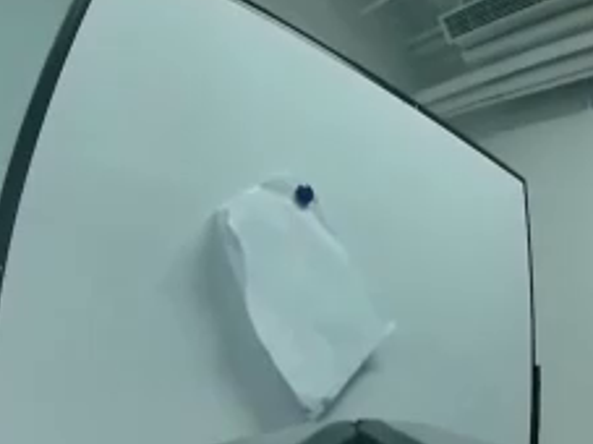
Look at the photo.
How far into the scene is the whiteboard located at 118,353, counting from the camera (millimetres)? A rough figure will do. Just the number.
363
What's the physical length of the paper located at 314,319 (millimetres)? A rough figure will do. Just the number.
297
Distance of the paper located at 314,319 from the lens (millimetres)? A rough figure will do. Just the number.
518
